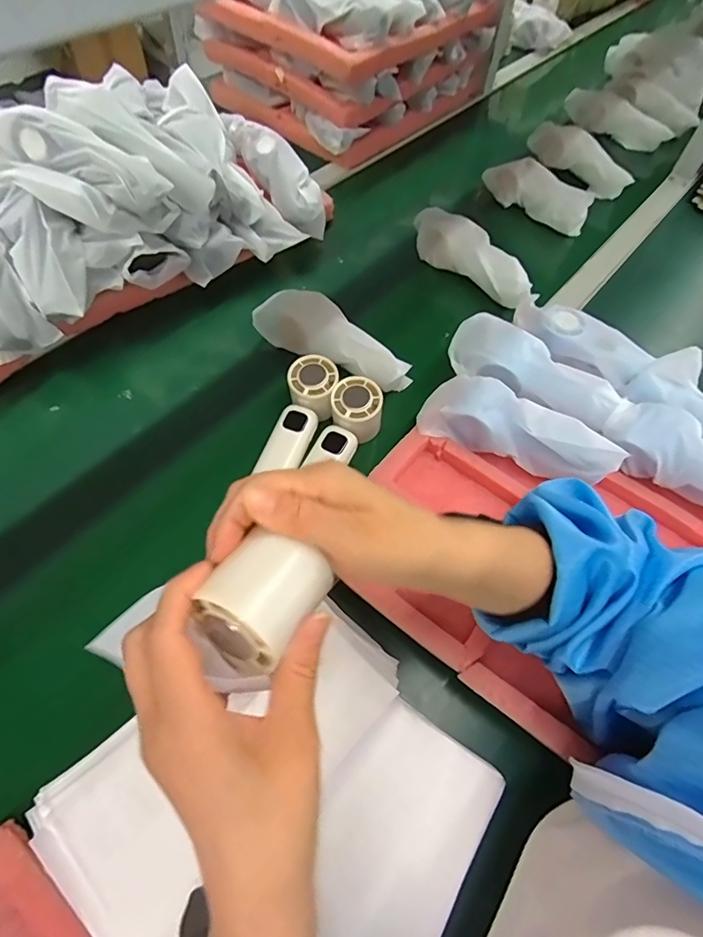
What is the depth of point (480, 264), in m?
0.639
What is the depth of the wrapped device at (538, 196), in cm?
76.6
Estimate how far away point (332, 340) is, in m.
0.548
